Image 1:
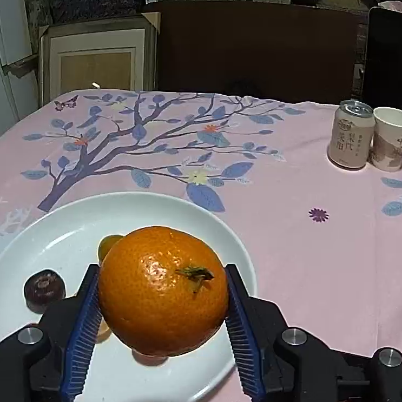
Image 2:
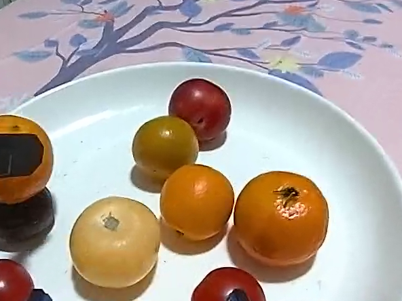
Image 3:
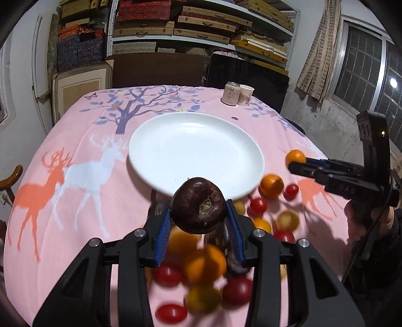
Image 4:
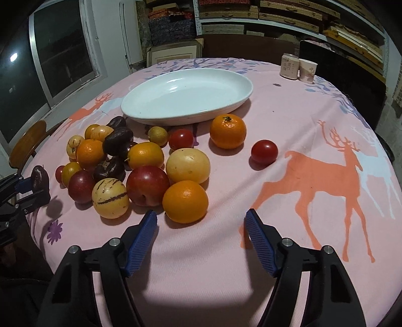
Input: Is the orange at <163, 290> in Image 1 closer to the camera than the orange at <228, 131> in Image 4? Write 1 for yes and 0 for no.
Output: 1
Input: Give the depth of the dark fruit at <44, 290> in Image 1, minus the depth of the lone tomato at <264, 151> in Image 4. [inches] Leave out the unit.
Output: 5.4
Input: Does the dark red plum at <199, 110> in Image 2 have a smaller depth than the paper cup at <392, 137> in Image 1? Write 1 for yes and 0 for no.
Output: 1
